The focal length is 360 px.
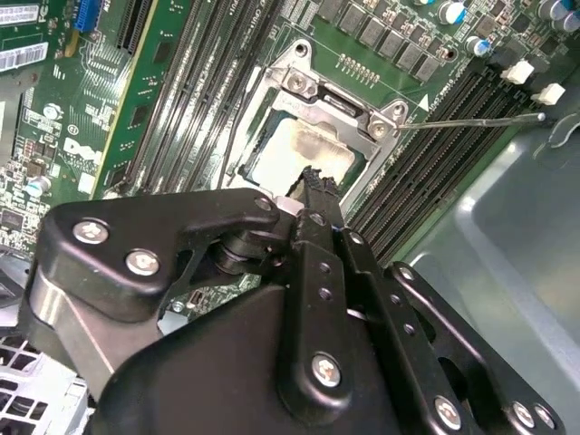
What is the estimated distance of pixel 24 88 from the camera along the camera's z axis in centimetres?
14.0

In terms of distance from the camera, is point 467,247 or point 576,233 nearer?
point 576,233

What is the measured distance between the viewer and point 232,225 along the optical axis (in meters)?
0.100

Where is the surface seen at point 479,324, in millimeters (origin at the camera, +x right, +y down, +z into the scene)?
(87, 50, 162)

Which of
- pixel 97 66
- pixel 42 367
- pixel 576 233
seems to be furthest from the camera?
pixel 42 367

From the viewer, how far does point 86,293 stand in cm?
6.6

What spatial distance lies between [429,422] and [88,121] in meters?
0.189

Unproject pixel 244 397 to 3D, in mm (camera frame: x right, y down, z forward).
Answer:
(-7, 30, 58)

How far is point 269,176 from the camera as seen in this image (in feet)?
0.617

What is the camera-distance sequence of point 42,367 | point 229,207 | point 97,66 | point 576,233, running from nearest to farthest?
point 229,207 < point 576,233 < point 97,66 < point 42,367

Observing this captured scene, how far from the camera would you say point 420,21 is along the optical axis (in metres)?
0.156

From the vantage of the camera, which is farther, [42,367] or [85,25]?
[42,367]

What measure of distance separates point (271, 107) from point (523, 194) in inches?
5.10

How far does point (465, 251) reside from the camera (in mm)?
189

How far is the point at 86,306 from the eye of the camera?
67 mm

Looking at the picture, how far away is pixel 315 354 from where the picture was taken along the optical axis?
6.5cm

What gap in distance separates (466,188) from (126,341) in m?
0.193

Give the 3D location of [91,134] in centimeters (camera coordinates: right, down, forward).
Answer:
(-10.0, -4.1, 18.1)

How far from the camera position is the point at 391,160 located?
19.1 cm

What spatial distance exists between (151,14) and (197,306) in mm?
182

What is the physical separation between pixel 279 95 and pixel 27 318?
0.431 ft

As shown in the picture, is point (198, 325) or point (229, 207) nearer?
point (198, 325)
